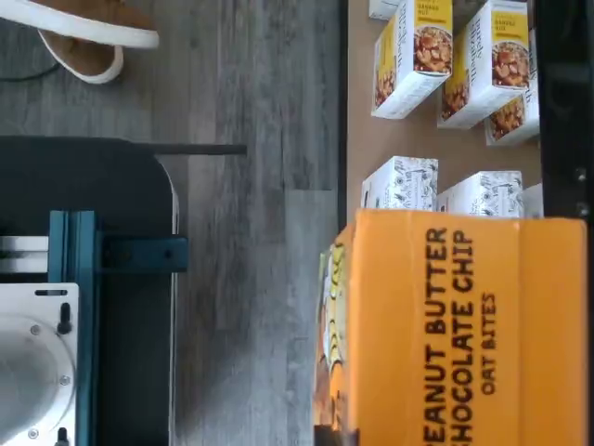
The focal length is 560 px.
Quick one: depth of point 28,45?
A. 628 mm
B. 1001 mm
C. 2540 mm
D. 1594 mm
B
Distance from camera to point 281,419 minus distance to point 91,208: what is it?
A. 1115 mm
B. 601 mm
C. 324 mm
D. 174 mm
C
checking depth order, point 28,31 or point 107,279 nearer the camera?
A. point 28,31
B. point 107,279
B
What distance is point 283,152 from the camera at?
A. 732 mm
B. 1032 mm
B
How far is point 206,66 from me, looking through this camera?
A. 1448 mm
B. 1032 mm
B
